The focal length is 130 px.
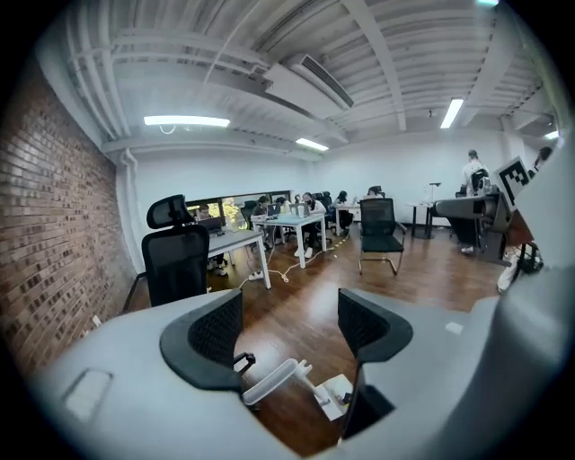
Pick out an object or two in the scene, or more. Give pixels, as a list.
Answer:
- handle [277, 378]

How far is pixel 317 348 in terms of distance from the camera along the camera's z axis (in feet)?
2.593

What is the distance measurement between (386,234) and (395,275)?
21.79 inches

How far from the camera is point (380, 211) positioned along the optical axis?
5.292ft

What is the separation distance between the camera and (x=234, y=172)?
3.172 m

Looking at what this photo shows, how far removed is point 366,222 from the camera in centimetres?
168.3

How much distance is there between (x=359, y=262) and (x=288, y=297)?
1.072 m

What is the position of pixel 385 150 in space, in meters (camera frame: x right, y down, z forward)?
(2.654, -2.070, 2.959)

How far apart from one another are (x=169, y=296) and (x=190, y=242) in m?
0.326

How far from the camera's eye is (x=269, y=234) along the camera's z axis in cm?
288.4

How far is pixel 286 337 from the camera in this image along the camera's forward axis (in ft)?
3.013

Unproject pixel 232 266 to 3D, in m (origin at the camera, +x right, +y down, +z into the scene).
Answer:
(-1.003, 0.718, 2.268)

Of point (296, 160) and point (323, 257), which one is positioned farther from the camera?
point (296, 160)

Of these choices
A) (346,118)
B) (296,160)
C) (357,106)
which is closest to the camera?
(357,106)

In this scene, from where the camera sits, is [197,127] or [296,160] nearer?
[197,127]

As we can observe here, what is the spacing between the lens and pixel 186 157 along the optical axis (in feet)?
7.633

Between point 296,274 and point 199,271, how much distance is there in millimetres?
1440

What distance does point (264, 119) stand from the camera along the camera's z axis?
8.100ft
